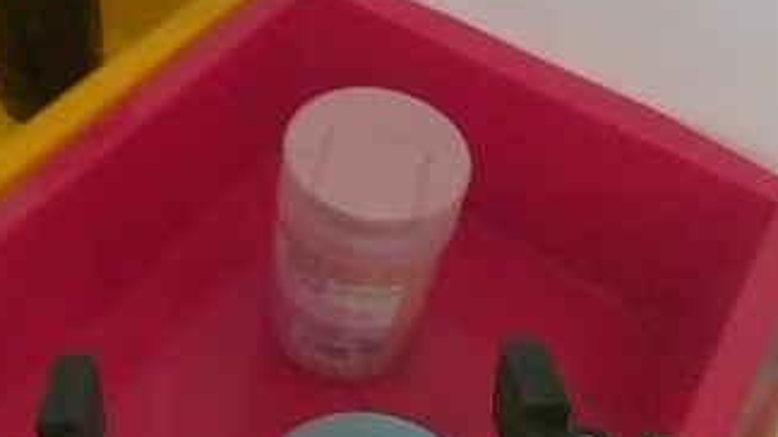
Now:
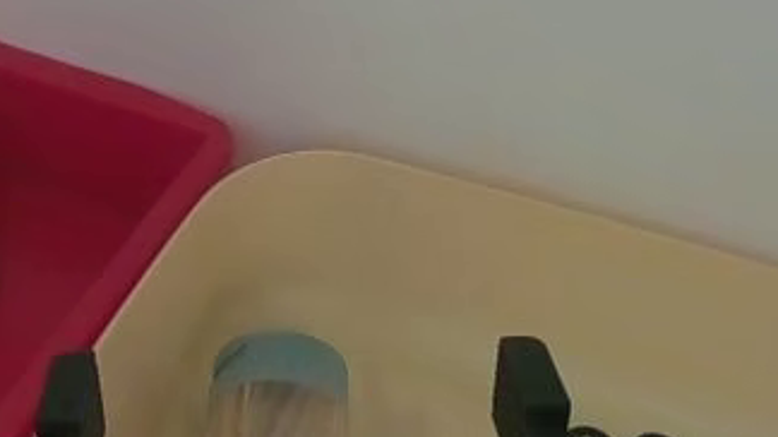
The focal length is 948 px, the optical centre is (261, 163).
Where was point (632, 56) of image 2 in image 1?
out of view
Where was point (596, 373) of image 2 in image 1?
out of view
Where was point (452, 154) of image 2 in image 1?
out of view
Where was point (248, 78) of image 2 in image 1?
out of view
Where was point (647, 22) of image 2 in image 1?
out of view
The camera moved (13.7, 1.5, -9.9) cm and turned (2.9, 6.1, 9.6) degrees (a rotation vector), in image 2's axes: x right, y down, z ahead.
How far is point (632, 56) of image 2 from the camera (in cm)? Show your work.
Match in image 1: out of view, so can't triangulate
Depth ≈ 30.5 cm
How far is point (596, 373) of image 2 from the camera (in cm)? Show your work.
Match in image 1: out of view, so can't triangulate
Depth ≈ 36.6 cm
